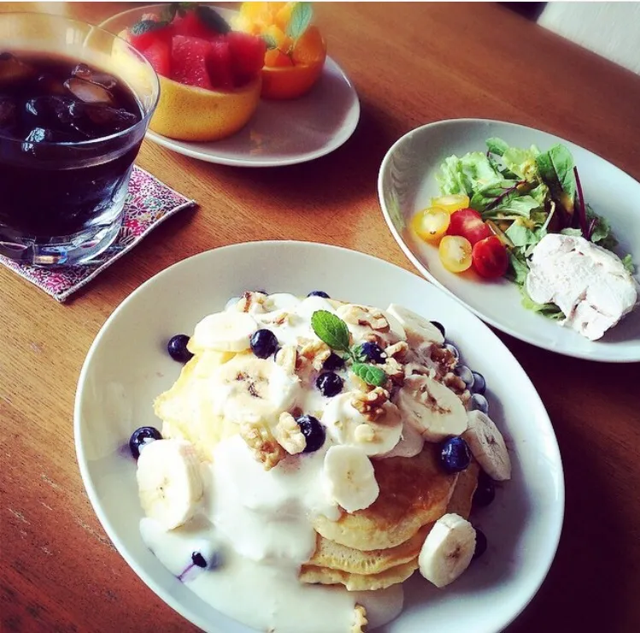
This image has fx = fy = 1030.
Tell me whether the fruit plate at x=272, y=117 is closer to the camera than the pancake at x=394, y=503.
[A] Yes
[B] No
[B]
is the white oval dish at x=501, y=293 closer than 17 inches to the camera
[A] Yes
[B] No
[B]
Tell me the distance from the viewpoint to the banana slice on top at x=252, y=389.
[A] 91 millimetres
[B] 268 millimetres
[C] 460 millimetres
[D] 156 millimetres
[C]
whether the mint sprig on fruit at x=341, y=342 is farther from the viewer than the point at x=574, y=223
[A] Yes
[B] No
[B]
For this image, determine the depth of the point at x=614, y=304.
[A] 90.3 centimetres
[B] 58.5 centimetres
[B]
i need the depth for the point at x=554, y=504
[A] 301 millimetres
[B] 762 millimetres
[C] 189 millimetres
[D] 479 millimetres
[D]
